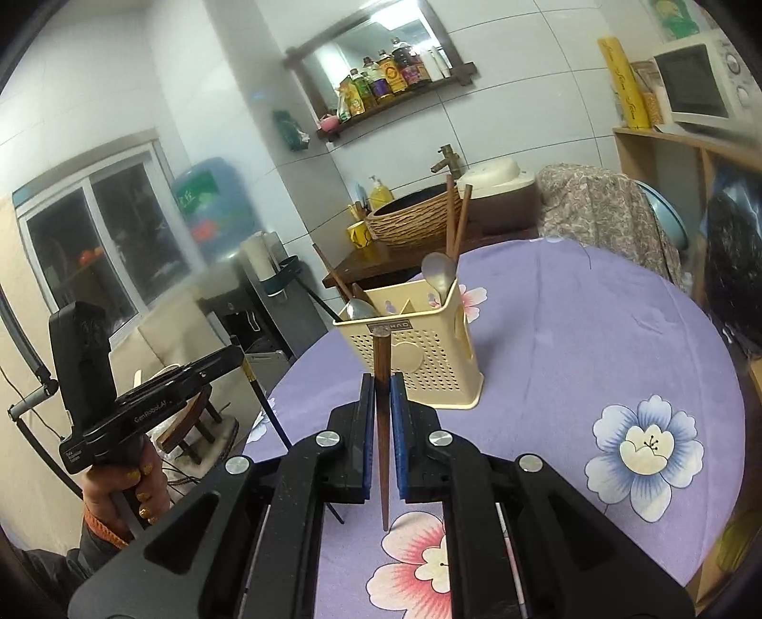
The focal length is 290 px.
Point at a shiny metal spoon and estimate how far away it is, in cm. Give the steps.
Position in the image: (437, 269)
Edge pixels: (429, 283), (455, 266)
Span in the image = sqrt((455 - 429)**2 + (283 - 266)**2) = 31 px
Actual span ~ 3.3 cm
Depth = focal length * actual span / span in the image = 290 * 3.3 / 31 = 30.9 cm
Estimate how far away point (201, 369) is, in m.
0.182
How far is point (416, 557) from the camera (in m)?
0.200
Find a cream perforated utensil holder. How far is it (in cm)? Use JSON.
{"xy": [432, 349], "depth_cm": 30.1}
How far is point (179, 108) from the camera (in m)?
0.915
